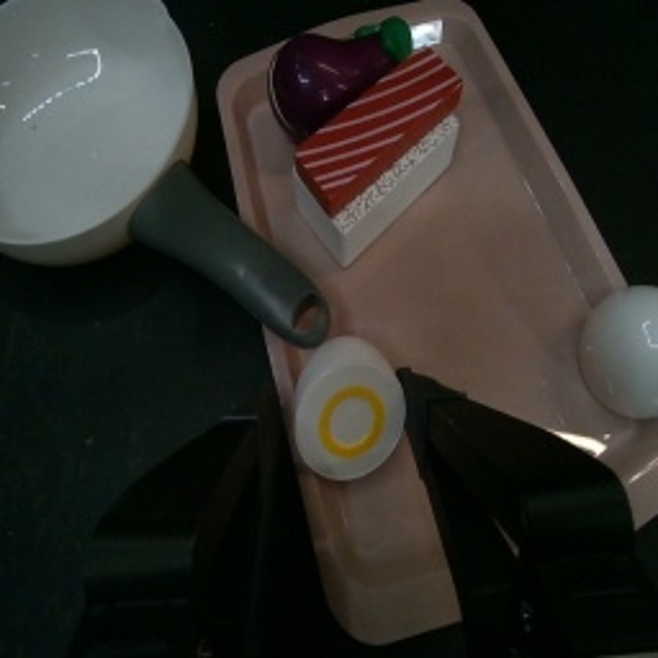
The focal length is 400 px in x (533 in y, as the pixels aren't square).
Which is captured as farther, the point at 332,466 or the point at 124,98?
the point at 124,98

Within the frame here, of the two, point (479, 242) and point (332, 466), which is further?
point (479, 242)

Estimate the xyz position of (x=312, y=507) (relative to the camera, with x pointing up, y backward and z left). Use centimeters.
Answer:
(-4.6, -14.2, 0.7)

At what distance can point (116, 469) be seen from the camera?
0.157 m

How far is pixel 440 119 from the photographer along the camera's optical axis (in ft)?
0.581

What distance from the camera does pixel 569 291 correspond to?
17.4 centimetres

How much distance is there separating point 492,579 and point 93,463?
0.146 metres

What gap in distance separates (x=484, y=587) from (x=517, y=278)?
10.9 cm

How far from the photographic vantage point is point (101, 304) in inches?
7.03

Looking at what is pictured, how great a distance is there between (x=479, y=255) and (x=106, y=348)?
16.6 cm

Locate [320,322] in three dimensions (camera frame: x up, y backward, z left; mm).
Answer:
(3, -147, 4)

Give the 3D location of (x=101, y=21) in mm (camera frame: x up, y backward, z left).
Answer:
(119, -204, 117)

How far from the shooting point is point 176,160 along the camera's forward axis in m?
0.172

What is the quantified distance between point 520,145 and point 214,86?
0.160 meters

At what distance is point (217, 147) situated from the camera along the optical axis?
20.4 centimetres

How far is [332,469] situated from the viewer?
140 millimetres

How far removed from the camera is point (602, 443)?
15.5 centimetres

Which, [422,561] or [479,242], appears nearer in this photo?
[422,561]

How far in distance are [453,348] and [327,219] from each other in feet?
0.217

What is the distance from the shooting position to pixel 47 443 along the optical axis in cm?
16.1

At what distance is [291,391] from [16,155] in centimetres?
16.5
